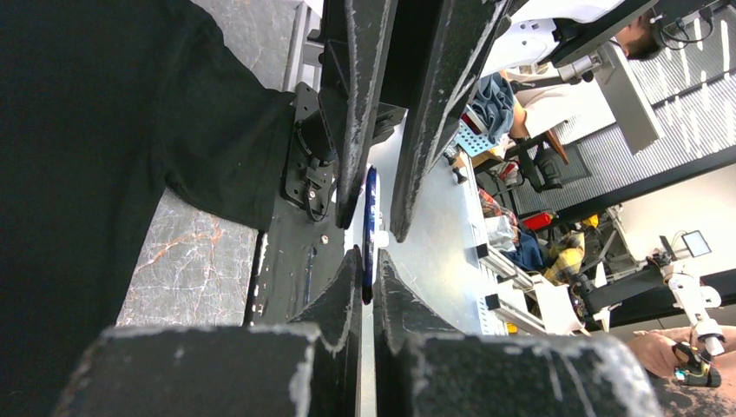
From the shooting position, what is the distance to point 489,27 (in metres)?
0.116

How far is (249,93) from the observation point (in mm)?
440

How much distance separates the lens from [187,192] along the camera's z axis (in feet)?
1.065

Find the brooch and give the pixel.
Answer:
(371,212)

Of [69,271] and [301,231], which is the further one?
[301,231]

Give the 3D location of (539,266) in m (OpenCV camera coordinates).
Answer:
(0.606, 0.207, 1.372)

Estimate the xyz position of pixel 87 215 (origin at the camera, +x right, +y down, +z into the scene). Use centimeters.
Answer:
(-20.3, 0.4, 26.3)

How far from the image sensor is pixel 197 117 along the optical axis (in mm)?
367

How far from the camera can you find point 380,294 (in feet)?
0.317

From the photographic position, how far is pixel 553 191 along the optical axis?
4.171 metres

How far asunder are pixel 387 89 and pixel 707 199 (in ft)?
17.444

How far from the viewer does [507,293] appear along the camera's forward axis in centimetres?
83.2

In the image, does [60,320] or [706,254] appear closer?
[60,320]

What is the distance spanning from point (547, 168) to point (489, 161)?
24.80 inches

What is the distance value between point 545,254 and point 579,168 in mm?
3055

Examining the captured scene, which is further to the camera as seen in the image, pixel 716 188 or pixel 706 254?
pixel 706 254

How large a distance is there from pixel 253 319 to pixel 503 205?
13.904 feet

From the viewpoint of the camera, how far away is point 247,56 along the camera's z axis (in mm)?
471
